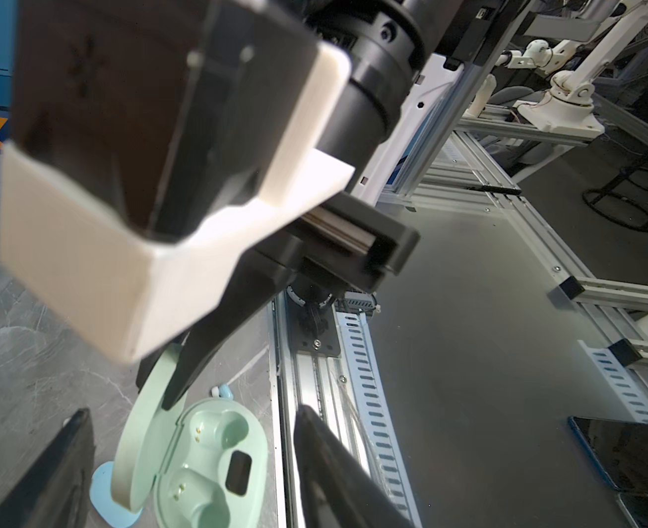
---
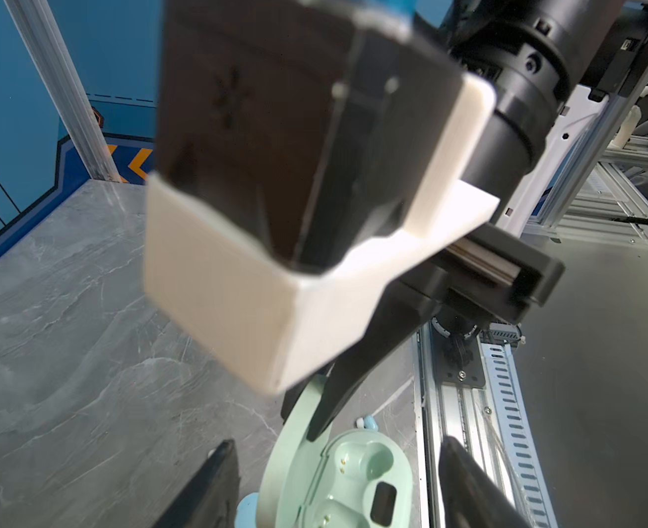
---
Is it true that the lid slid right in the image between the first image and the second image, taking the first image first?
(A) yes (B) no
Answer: A
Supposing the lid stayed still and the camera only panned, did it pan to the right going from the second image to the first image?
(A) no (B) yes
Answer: B
